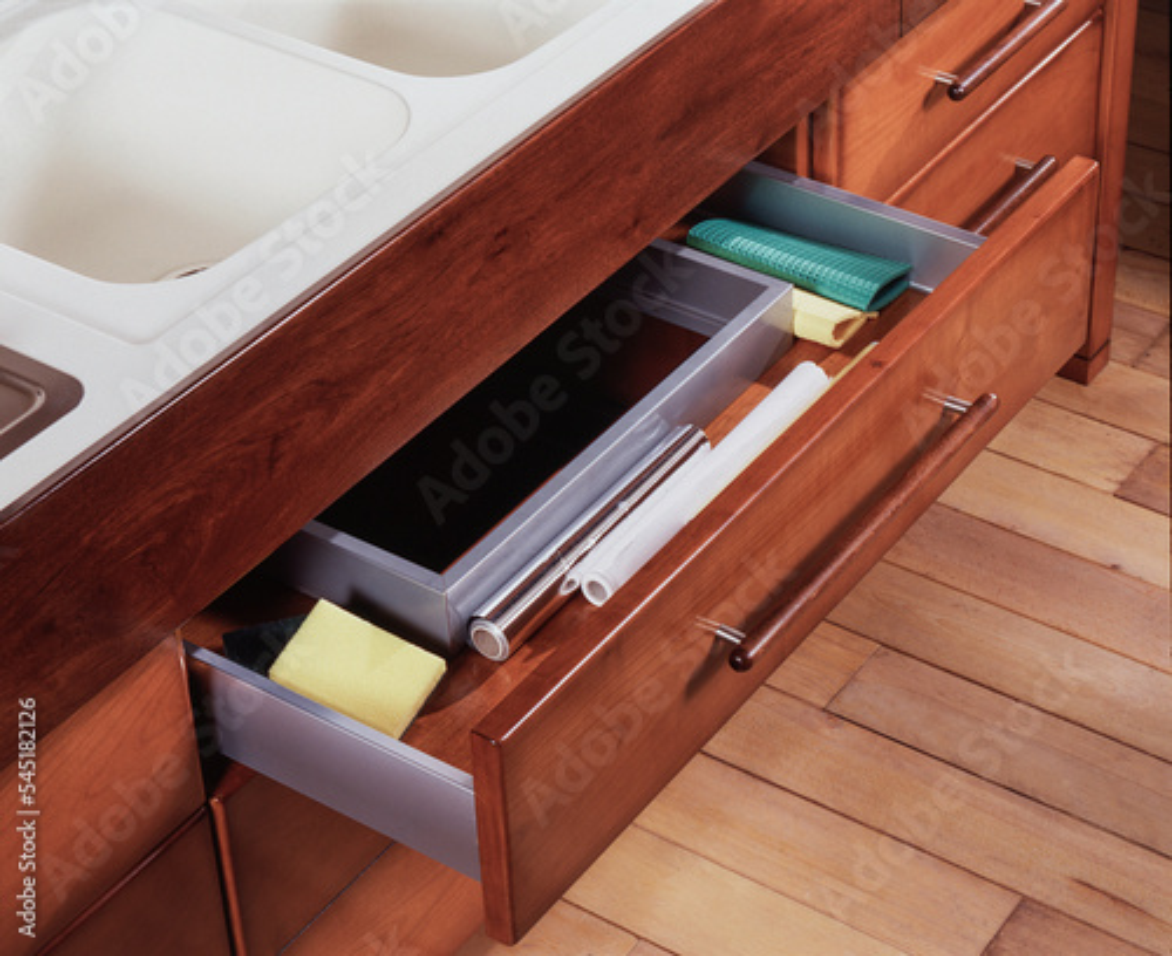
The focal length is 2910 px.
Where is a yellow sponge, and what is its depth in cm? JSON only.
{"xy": [357, 668], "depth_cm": 213.6}
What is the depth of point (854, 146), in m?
2.662
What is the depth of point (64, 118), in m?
2.368
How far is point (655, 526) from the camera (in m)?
2.210
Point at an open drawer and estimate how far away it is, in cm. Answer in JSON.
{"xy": [713, 582], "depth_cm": 216.2}
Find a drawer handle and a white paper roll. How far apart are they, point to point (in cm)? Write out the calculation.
Drawer handle: at (861, 537), depth ≈ 231.1 cm
White paper roll: at (697, 486), depth ≈ 224.6 cm
Gap across the image ≈ 13.9 cm
Depth gap = 231.1 - 224.6 = 6.5 cm
Straight-line distance = √(gap across the image² + depth gap²) = √(13.9² + 6.5²) = 15.3 cm
